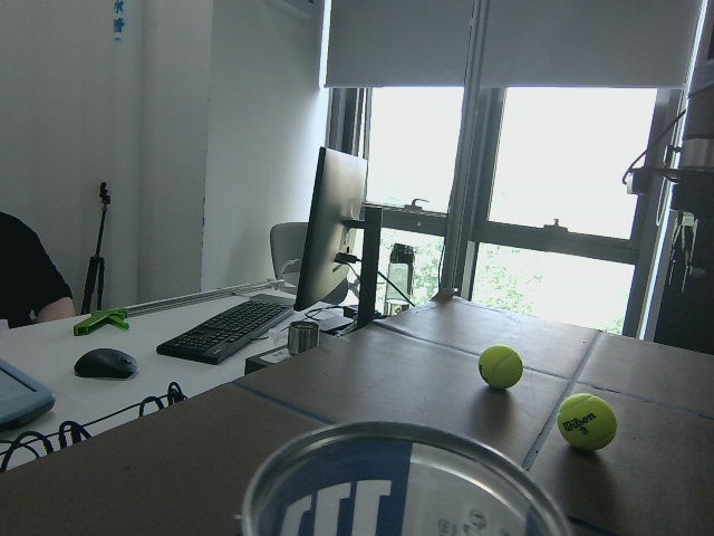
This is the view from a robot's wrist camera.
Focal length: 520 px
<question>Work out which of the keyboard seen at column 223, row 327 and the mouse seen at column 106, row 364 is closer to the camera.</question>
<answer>the mouse</answer>
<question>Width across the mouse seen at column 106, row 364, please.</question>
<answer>roughly 5.7 cm</answer>
